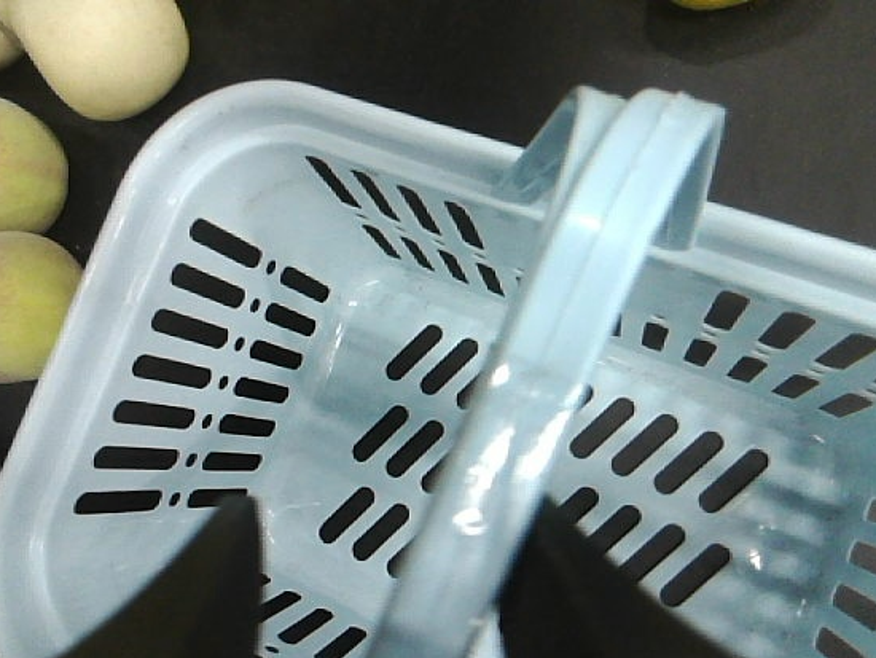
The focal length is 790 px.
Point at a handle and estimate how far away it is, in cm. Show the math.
Pixel: (629, 184)
Edge pixels: (369, 647), (658, 91)
Size in the image = sqrt((658 - 369)**2 + (647 - 91)**2) = 627 px
Actual size ~ 9.0 cm
Distance from the camera = focal length * actual size / size in the image = 790 * 9.0 / 627 = 11.3 cm
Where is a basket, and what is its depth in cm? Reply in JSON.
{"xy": [314, 258], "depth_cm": 32.7}
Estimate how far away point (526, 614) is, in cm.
10.5
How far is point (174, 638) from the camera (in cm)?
7.8
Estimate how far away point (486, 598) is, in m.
0.103
